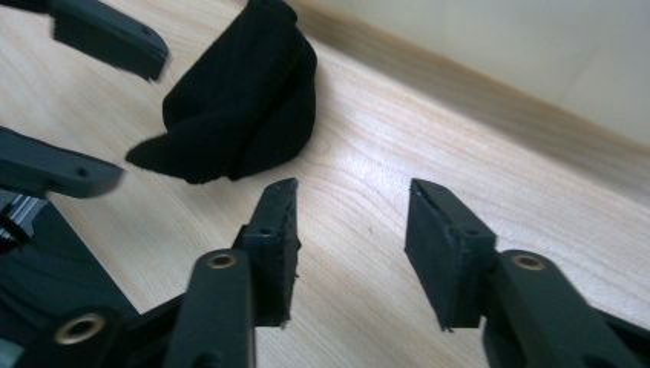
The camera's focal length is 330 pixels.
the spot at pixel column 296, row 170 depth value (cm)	18
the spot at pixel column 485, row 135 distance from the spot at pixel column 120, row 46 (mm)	163
